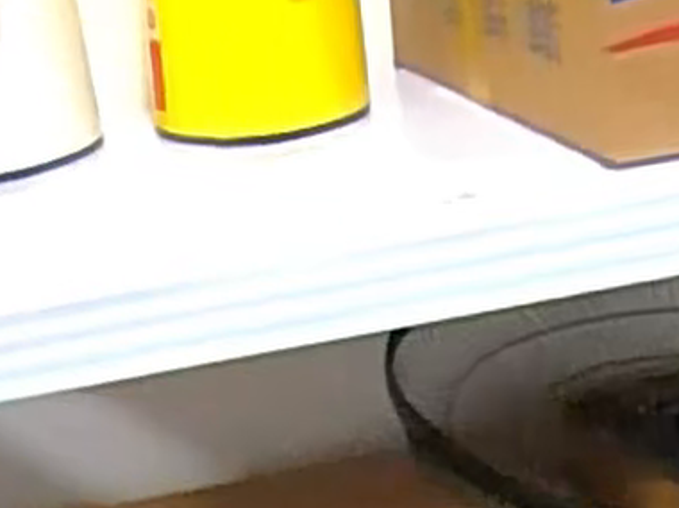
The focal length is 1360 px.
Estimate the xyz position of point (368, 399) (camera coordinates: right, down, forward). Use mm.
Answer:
(23, 118, 1109)

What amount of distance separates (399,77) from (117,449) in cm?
40.7

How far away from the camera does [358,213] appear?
3.443 feet

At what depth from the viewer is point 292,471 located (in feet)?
3.839

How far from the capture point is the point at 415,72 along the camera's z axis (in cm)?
110.6

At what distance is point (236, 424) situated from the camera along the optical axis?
3.799 feet

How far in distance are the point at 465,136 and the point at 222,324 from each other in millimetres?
351

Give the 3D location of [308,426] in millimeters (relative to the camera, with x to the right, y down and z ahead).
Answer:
(-26, 144, 1141)

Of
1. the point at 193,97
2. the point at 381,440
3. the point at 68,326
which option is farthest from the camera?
the point at 193,97

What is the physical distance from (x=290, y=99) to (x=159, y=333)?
56.1 centimetres

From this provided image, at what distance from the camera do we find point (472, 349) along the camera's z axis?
3.546 ft

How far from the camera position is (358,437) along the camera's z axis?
1.136 m

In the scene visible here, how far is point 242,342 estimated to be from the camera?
71.0cm

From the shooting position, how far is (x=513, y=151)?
0.960 metres

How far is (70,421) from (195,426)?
11.6 cm

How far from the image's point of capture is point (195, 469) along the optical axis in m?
1.185

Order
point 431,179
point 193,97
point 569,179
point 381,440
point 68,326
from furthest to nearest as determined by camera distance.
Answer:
point 193,97 > point 381,440 > point 431,179 > point 569,179 > point 68,326

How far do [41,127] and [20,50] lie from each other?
0.193 feet

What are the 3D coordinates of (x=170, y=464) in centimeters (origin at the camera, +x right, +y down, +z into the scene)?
(-14.8, 18.5, 118.9)

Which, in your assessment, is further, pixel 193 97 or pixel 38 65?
pixel 193 97

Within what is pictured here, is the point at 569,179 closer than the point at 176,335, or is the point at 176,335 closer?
the point at 176,335

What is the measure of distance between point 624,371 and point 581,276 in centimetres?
41.0

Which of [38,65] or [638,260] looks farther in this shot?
[38,65]
